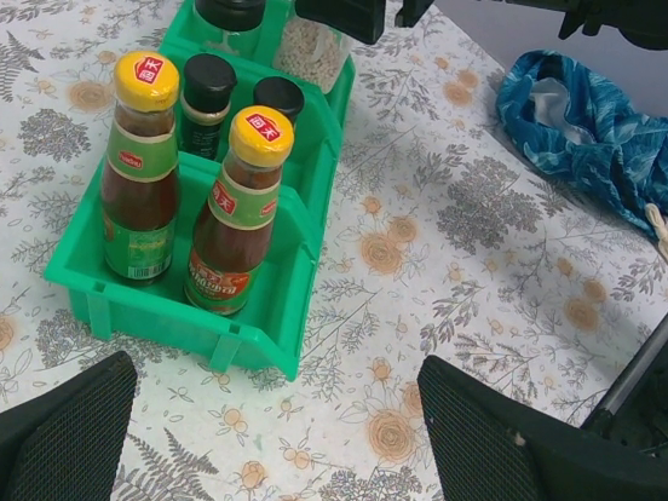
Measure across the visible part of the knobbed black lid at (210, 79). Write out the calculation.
Actual size ≈ 4.4 cm
Endpoints: (210, 55), (210, 113)
Size in pixels = 113 - 55 = 58 px
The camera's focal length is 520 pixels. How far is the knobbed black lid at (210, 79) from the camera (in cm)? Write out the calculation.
Distance from the camera = focal length · actual size / size in pixels = 520 · 4.4 / 58 = 39.4 cm
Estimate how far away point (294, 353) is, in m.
0.389
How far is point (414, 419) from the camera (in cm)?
42.6
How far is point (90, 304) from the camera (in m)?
0.344
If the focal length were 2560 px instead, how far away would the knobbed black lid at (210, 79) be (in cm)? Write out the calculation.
Distance from the camera = focal length · actual size / size in pixels = 2560 · 4.4 / 58 = 194.2 cm
